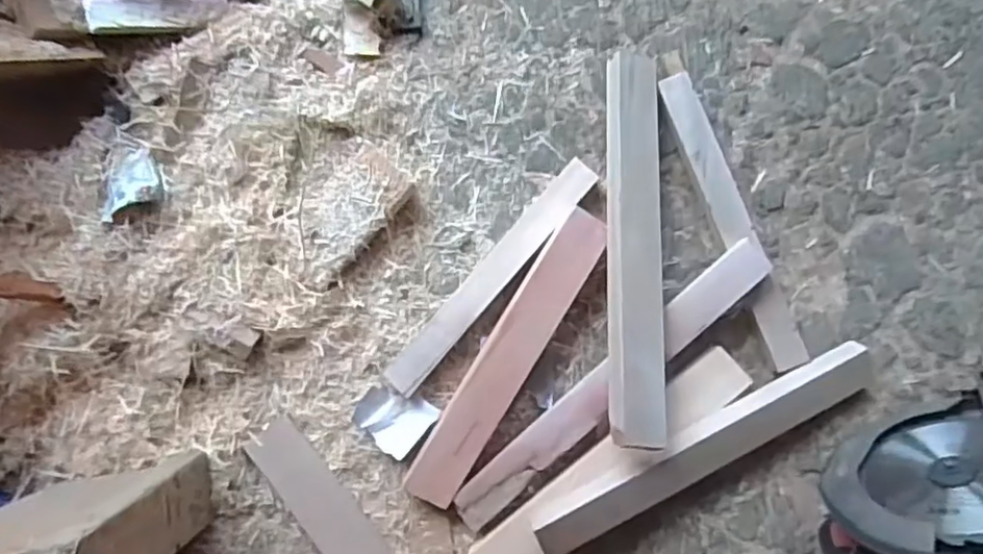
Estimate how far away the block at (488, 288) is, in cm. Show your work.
Edge pixels: (585, 166), (392, 387)
Actual span ≈ 34.4 cm
Apparent span = √((585 − 392)² + (387 − 166)²) = 293 px
Focal length ≈ 670 px
Depth = focal length × actual span / apparent span = 670 × 34.4 / 293 = 78.7 cm
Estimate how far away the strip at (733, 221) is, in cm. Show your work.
Edge pixels: (669, 76), (795, 366)
Actual span ≈ 36.7 cm
Apparent span = √((795 − 669)² + (366 − 76)²) = 316 px
Depth = focal length × actual span / apparent span = 670 × 36.7 / 316 = 77.8 cm
